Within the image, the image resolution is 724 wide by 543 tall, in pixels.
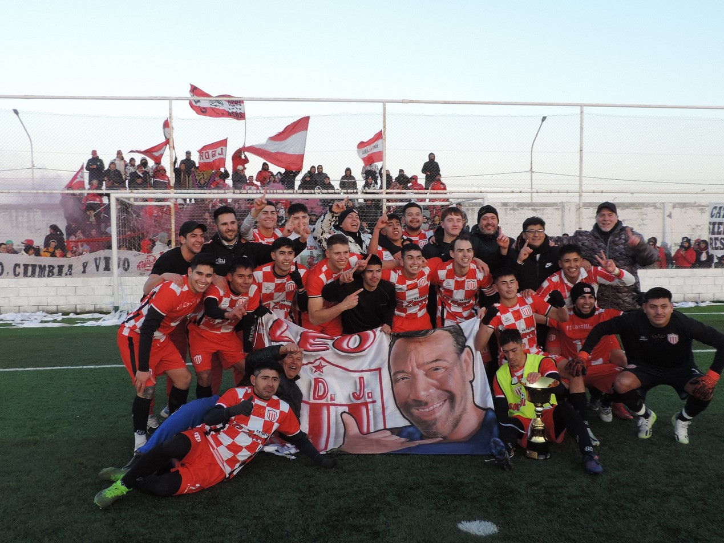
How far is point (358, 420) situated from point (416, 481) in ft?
2.59

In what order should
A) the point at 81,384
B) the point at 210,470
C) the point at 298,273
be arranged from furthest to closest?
the point at 81,384, the point at 298,273, the point at 210,470

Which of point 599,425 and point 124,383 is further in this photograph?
point 124,383

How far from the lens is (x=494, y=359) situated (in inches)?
207

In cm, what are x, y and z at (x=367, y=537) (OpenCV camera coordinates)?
(3, 139, 305)

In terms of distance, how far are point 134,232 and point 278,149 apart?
135 inches

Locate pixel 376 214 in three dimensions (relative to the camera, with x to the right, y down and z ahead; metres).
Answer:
(0.29, -1.19, 12.11)

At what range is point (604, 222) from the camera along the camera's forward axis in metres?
5.86

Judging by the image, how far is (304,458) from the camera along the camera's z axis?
4.17 meters

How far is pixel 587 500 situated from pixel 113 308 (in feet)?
34.7

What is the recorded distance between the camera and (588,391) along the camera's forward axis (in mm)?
5882

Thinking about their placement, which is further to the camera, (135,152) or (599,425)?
(135,152)

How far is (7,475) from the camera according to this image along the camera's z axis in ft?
12.6

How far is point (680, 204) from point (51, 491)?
45.7 ft

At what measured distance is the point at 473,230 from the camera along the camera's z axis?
20.3 ft

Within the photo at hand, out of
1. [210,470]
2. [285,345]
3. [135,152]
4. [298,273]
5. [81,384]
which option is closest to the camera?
[210,470]

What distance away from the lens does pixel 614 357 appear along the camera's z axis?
5.14 m

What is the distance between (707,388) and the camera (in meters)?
4.35

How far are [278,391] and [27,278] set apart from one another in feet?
32.3

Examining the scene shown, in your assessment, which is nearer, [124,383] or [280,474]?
[280,474]

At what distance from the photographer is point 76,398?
575 cm

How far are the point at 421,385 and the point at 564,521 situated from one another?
1.57 m

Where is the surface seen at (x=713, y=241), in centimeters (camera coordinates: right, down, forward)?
(799, -68, 1348)
